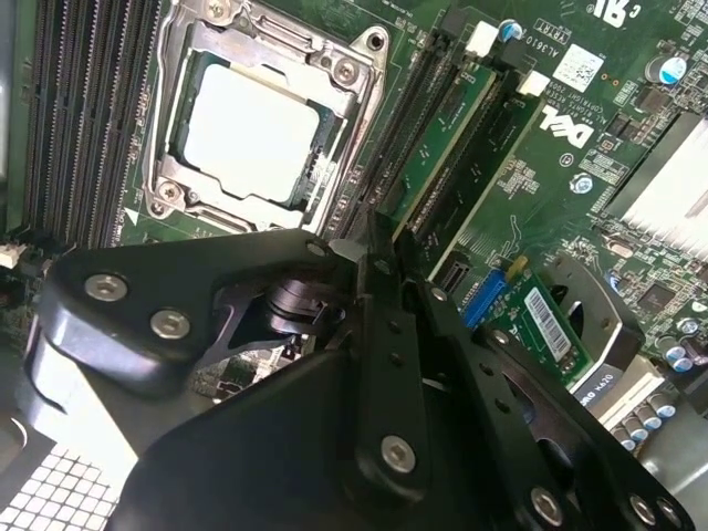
* **distance camera to the point at column 635, row 428:** 0.216 m
* **the point at column 254, row 406 depth estimate:** 0.071 m
* **the point at column 501, row 251–the point at column 254, row 406 distance:** 0.140 m
* **the point at column 133, row 282 → the point at column 608, row 381 length:** 0.125 m
* **nearer to lens (the point at column 608, row 381 / the point at column 490, row 225):** the point at column 608, row 381
